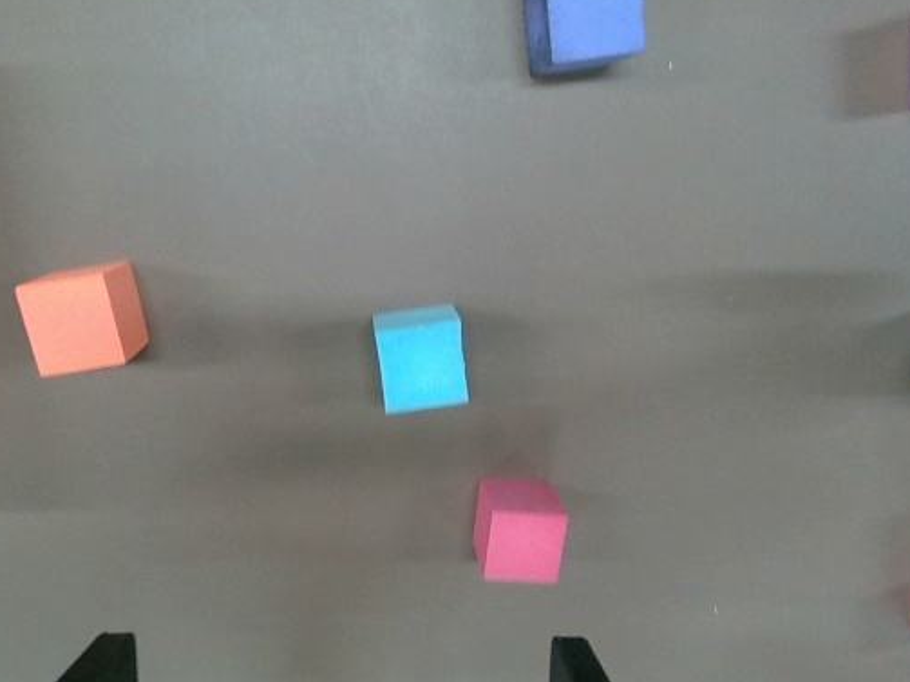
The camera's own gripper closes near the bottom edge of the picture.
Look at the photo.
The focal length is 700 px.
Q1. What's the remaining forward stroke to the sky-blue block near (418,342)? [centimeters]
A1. Approx. 32.1 cm

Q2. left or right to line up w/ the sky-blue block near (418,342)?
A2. Right

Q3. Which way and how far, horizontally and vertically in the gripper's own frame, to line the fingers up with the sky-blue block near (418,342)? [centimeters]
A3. Right: 2.9 cm / up: 6.5 cm

